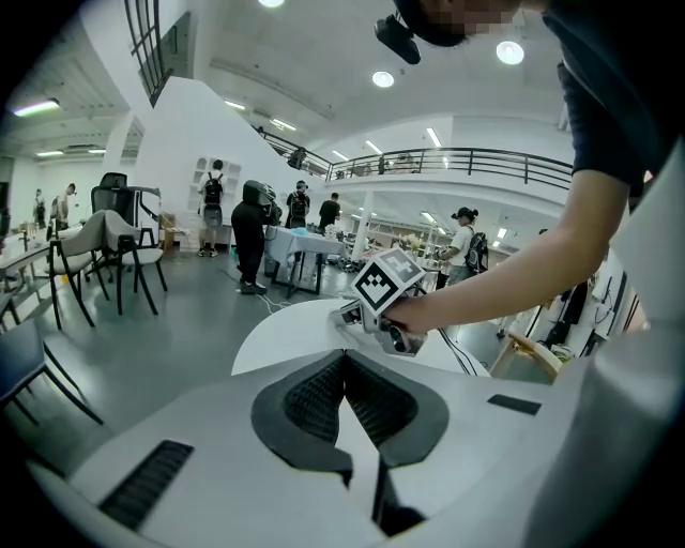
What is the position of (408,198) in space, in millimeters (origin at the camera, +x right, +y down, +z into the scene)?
(2013, -2208, 4569)

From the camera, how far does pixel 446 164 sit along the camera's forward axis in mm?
3448

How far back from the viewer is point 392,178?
4173mm

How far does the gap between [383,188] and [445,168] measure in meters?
1.852

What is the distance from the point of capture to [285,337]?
0.283 metres

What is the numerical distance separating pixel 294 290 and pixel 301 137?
29.829ft

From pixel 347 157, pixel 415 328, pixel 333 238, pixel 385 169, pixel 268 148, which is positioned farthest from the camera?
pixel 347 157

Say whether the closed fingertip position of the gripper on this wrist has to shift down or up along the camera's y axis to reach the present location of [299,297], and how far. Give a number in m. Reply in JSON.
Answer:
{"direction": "down", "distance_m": 0.298}

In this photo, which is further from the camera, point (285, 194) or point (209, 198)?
point (285, 194)

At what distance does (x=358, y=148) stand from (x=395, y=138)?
2.193 m

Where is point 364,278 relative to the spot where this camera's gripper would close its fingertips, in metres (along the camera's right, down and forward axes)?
(0.023, -0.040, 0.123)

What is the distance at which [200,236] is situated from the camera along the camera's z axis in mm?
2424

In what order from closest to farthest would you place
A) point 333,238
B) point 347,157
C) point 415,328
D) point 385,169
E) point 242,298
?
point 415,328
point 242,298
point 333,238
point 385,169
point 347,157

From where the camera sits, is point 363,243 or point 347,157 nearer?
point 363,243

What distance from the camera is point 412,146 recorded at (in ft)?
19.268

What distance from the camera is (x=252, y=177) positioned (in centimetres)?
317.6

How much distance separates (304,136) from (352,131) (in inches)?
118.71

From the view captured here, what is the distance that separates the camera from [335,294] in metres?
2.406

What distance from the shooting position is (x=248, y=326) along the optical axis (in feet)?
3.962

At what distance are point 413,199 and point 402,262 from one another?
5228 mm

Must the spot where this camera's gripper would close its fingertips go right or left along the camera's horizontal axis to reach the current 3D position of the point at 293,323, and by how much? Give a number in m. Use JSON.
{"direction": "left", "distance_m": 0.113}

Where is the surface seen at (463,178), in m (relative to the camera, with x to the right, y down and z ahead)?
(2.759, -2.098, 2.894)

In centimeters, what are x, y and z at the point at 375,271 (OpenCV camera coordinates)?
(4.4, 0.2, 22.1)

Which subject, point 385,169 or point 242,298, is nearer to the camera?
point 242,298

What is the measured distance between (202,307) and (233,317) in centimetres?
33.7

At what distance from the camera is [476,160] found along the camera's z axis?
2872 millimetres

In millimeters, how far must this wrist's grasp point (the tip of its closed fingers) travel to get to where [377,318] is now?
143
